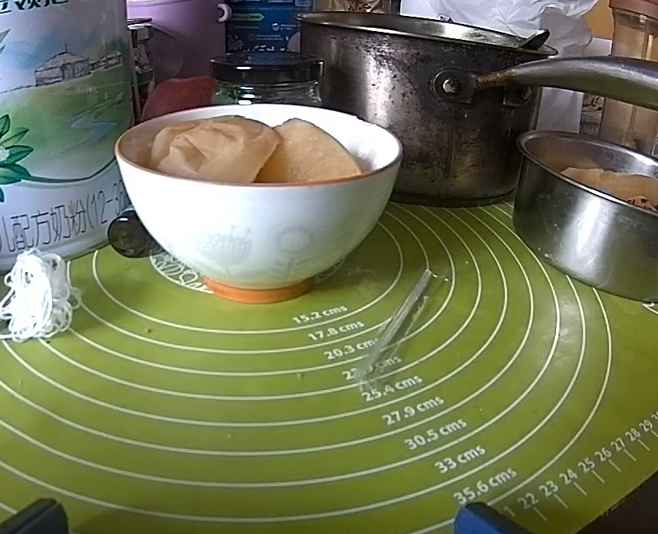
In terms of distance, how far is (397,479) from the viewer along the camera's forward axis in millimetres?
173

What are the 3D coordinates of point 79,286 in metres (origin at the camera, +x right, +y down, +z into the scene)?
(-0.112, 0.007, 0.257)

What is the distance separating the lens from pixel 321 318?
0.808ft

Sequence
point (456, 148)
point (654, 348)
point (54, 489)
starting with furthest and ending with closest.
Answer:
point (456, 148) → point (654, 348) → point (54, 489)

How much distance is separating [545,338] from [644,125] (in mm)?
357

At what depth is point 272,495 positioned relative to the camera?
0.16m

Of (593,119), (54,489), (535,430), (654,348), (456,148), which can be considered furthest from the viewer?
(593,119)

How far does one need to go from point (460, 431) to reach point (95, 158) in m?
0.20

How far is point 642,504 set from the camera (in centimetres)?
16.9

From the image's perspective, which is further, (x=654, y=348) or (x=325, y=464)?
(x=654, y=348)

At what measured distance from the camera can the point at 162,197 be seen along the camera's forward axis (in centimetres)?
20.5

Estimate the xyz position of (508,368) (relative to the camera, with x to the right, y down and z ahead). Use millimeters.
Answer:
(71, 38, 228)

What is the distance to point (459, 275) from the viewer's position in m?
0.29

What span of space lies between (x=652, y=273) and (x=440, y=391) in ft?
0.49

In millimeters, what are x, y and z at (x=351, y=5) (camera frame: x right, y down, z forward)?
(53, -510, 1103)

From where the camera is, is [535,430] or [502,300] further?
[502,300]

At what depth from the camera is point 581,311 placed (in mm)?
273

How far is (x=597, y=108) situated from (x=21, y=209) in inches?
19.79

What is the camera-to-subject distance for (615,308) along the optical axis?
280 mm

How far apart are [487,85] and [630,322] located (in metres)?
0.14

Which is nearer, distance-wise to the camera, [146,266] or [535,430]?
[535,430]

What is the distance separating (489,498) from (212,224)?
128 millimetres

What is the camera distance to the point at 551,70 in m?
0.25
